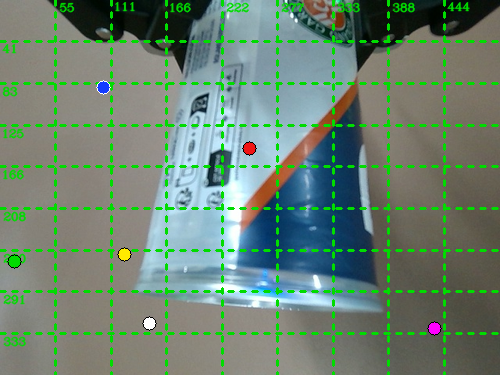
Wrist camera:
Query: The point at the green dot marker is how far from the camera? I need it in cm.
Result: 31.8
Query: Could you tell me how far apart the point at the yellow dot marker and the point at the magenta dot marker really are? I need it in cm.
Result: 29.3
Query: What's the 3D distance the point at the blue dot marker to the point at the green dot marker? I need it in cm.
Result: 21.7
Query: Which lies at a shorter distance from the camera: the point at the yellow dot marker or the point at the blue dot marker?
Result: point at the yellow dot marker
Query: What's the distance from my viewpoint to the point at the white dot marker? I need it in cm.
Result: 28.7
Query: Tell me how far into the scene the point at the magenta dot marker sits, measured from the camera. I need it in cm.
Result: 25.4
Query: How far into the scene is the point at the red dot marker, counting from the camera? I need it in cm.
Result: 9.1
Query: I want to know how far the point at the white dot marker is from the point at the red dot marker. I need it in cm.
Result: 26.0
